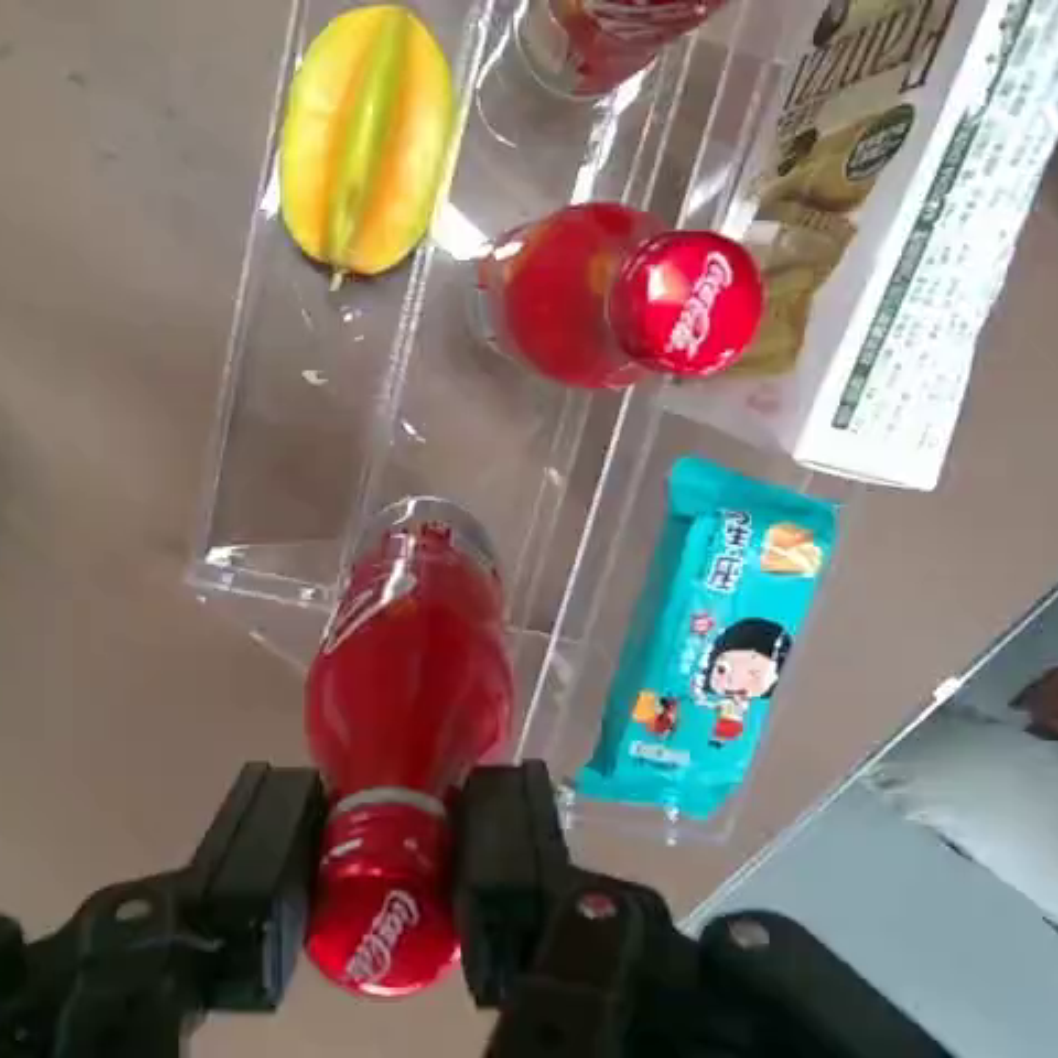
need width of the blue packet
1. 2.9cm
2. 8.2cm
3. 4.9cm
3
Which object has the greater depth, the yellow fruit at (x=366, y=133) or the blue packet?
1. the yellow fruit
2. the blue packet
1
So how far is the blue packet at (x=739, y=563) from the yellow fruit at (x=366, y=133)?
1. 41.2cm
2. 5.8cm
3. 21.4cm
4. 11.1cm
3
